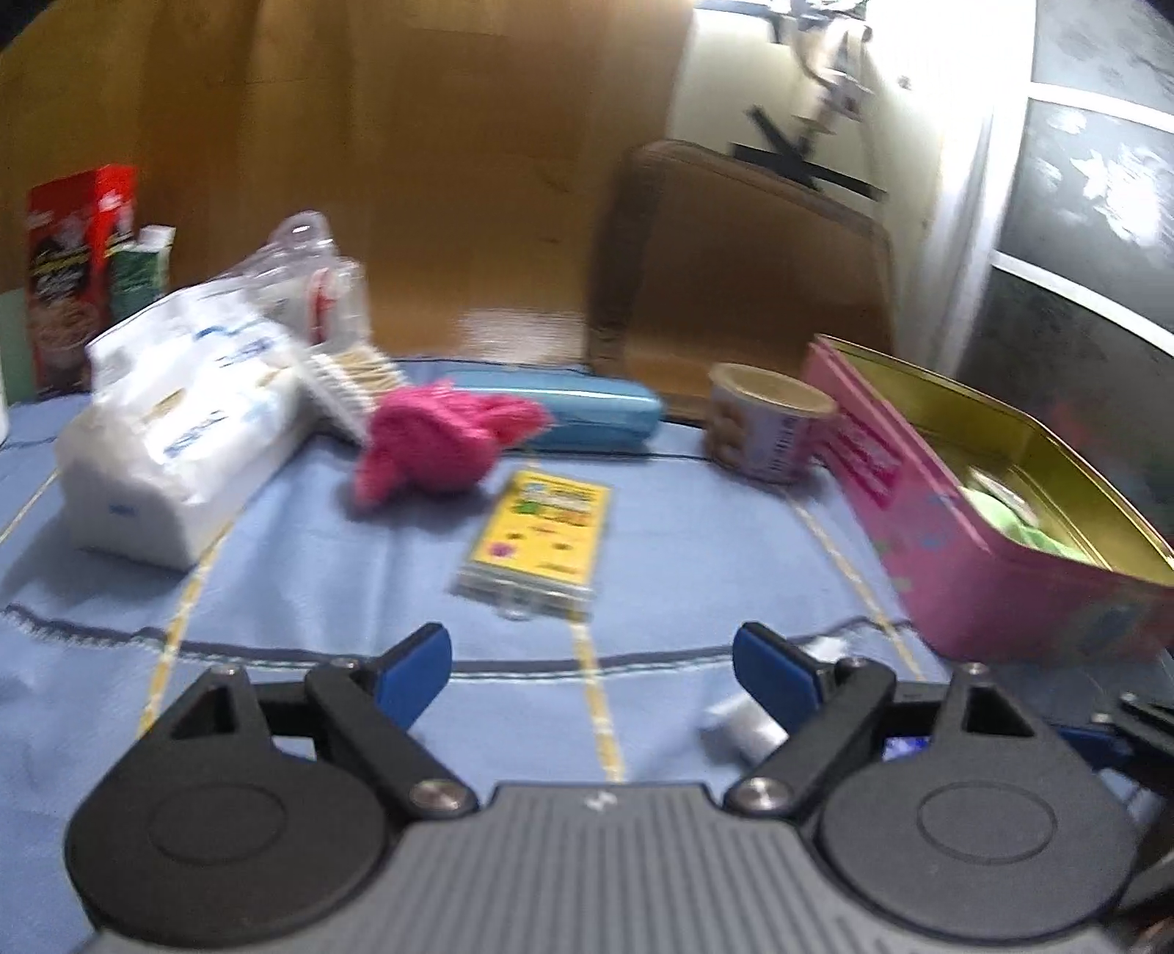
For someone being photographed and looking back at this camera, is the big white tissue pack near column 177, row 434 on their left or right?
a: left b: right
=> b: right
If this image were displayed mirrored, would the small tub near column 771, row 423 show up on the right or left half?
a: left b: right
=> a: left
